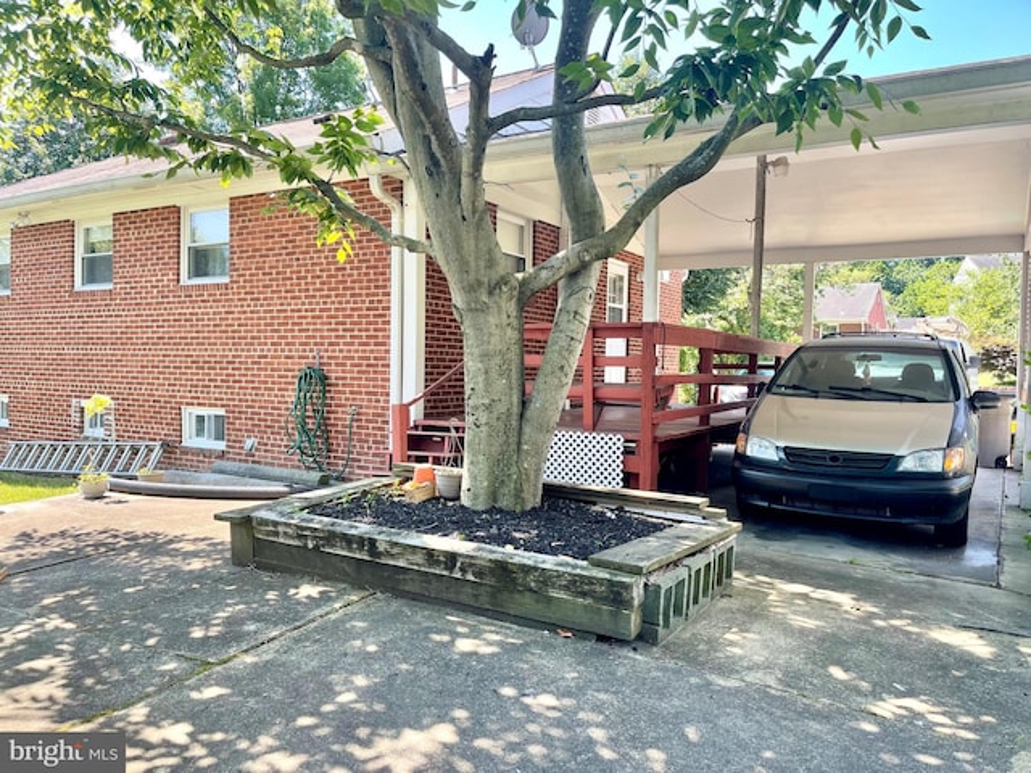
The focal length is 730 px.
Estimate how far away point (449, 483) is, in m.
5.316
